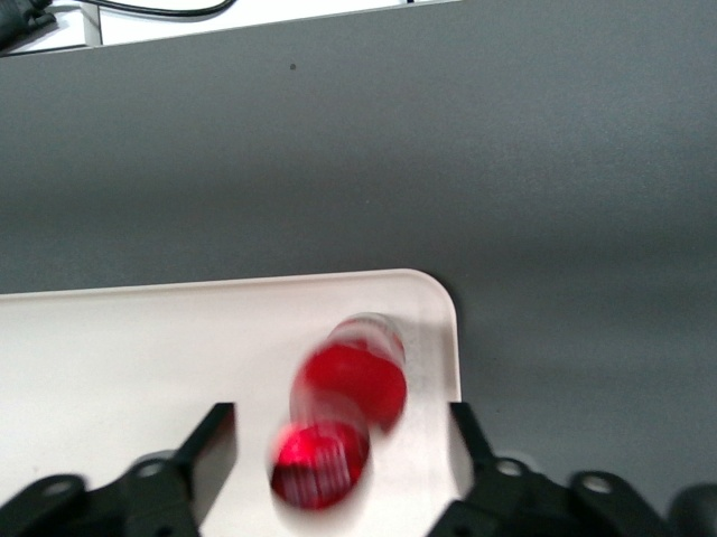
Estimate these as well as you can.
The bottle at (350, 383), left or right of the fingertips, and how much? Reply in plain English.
Lining my fingers up with the bottle at (350, 383) takes a sideways move of 0.4 centimetres to the right.

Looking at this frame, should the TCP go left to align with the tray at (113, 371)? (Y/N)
Y.

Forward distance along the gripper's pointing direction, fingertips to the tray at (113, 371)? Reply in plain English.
Projected onto the approach axis, the distance from the fingertips to the tray at (113, 371) comes to 14.2 centimetres.

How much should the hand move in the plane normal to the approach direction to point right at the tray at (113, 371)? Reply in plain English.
To line the gripper up with the tray at (113, 371) in its own frame, it should move 16.7 centimetres to the left and 3.8 centimetres down.

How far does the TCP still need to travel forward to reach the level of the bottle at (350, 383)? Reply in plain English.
In the gripper's forward direction, the gap from the tips to the bottle at (350, 383) measures 1.2 centimetres.

